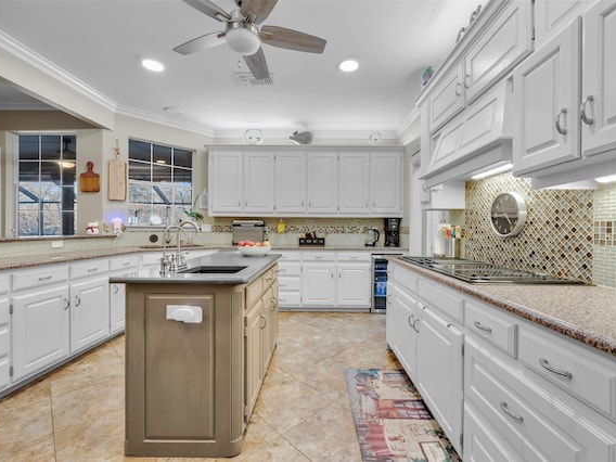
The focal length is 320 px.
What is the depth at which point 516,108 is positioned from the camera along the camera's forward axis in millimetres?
1505

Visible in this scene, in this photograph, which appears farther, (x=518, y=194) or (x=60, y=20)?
(x=60, y=20)

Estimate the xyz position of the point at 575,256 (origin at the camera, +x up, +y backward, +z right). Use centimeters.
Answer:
(-13, -164, 139)

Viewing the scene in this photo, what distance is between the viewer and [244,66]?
326 cm

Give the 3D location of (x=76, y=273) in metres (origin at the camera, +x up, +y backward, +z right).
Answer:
(-0.39, -2.96, -2.07)

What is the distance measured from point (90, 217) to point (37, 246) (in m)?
1.12

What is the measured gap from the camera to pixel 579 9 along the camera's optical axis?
1206 millimetres

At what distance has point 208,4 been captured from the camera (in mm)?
1834

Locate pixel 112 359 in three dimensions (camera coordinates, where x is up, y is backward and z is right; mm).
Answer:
(-1183, -3021, -1796)

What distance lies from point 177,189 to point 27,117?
1.95 meters

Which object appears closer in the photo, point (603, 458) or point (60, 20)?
point (603, 458)

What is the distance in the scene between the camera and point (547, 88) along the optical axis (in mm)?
1305

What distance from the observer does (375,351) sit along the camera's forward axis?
10.3ft

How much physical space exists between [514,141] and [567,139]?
0.33 m

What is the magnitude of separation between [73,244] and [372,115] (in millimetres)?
4046

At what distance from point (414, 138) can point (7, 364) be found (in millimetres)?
4717

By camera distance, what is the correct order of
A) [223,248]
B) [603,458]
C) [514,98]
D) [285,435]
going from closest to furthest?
1. [603,458]
2. [514,98]
3. [285,435]
4. [223,248]

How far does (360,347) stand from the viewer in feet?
10.7

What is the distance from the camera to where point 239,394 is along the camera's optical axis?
1.73 meters

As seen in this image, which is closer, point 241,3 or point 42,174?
point 241,3

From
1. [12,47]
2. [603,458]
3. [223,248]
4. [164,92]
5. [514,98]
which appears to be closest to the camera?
[603,458]

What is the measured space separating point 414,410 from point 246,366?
1.17m

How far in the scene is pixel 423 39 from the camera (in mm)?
2715
